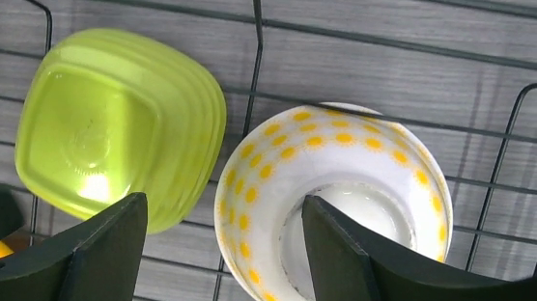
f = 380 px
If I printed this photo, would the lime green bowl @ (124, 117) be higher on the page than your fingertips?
Yes.

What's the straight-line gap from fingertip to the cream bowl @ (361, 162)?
Something like 5.9 centimeters.

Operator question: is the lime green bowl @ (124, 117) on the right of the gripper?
no

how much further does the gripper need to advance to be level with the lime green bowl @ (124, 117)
About 3.3 centimeters, forward only.

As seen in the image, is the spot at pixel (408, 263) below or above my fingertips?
The spot at pixel (408, 263) appears below the fingertips in the image.

